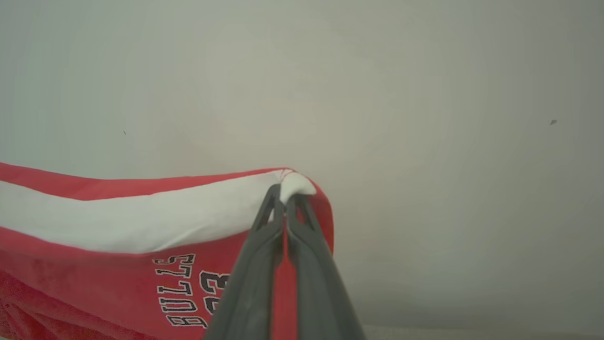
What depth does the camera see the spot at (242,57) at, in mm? Roughly 327 millimeters from the viewpoint.
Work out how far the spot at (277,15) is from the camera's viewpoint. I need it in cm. 31.0 centimeters, roughly.
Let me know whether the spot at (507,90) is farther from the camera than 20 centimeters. Yes.
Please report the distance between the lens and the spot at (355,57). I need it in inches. I'd say 12.1 inches.
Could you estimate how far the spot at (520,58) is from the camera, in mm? About 281 millimeters from the camera.
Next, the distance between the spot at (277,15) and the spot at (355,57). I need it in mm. roughly 103 millimeters
